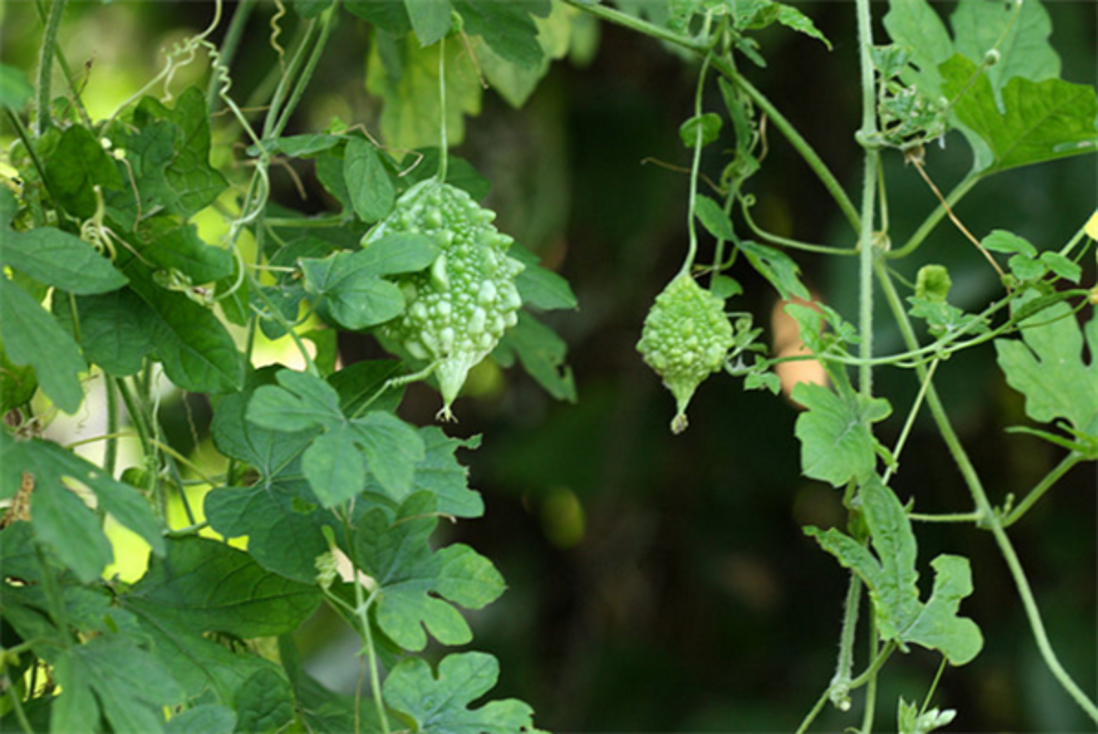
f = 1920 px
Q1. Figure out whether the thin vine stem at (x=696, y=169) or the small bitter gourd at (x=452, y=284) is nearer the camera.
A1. small bitter gourd

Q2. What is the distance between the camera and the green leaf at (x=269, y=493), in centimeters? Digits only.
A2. 59.0

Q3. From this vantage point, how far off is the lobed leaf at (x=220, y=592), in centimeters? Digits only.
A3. 59.5

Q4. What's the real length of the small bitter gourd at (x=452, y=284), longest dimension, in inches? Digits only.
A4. 2.8

